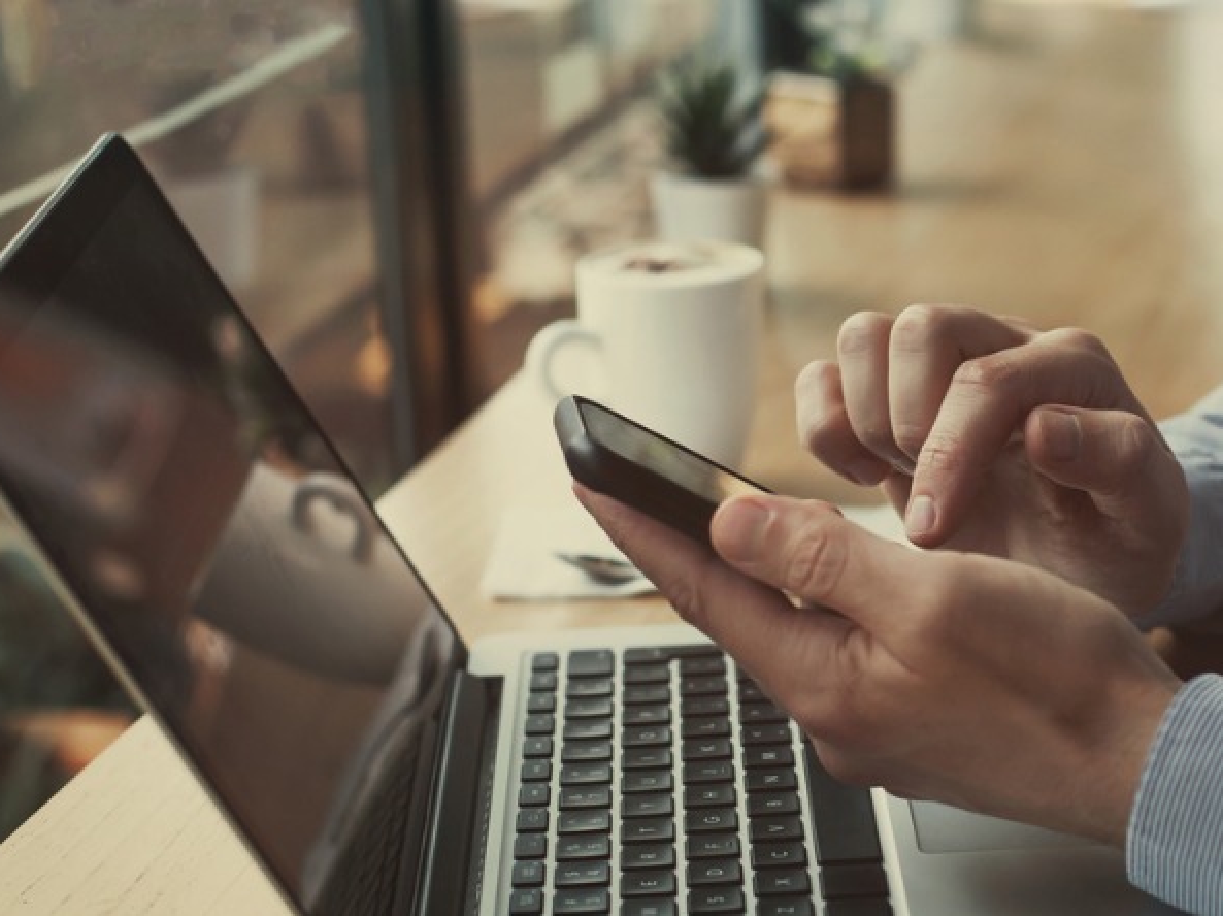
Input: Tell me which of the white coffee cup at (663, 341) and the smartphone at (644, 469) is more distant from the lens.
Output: white coffee cup
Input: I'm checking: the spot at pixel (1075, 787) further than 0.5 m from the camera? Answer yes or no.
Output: Yes
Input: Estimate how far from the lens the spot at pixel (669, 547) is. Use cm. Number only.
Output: 95.2
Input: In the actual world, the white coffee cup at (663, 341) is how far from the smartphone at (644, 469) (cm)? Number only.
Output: 47.7
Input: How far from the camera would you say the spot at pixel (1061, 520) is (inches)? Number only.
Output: 45.2
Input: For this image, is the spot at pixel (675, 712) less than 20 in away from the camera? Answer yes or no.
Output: No
